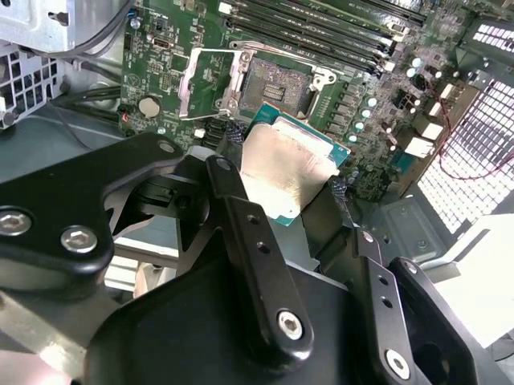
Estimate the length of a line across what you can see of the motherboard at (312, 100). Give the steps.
Physical size: about 31.8 cm
Endpoints: (121, 100), (454, 100)
Size in pixels = 454 - 121 = 333 px
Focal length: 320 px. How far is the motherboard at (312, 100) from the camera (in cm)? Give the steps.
Distance = focal length * physical size / size in pixels = 320 * 31.8 / 333 = 30.6 cm
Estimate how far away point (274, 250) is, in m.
0.08
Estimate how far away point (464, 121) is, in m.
0.28
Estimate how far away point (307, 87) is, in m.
0.30
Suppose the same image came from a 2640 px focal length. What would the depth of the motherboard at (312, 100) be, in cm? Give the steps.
Distance = focal length * physical size / size in pixels = 2640 * 31.8 / 333 = 252.1 cm
